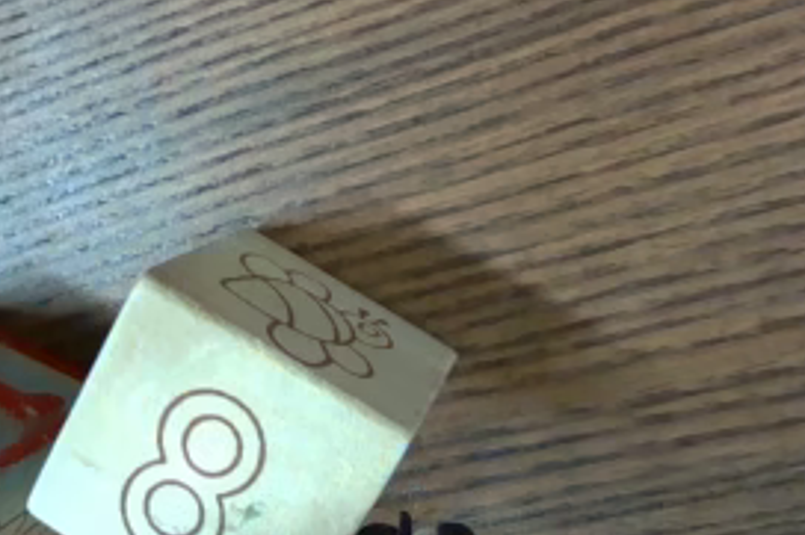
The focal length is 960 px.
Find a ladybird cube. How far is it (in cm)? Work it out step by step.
Pixel: (264, 382)
Opposite edges: (102, 354), (366, 512)
Apparent size = √((366 - 102)² + (512 - 354)²) = 308 px
True size ≈ 3.0 cm
Depth = focal length × true size / apparent size = 960 × 3.0 / 308 = 9.4 cm
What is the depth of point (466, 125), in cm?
11.4
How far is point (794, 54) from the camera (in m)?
0.106
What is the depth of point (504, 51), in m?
0.112
